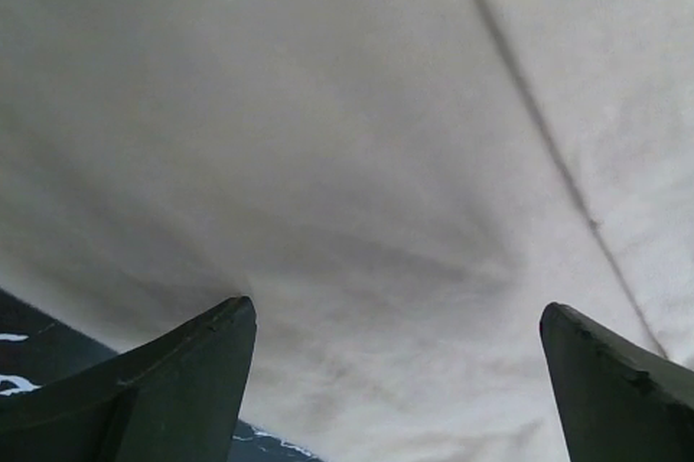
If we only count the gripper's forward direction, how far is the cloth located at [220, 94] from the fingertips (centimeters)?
2.1
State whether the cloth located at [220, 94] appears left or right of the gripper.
left
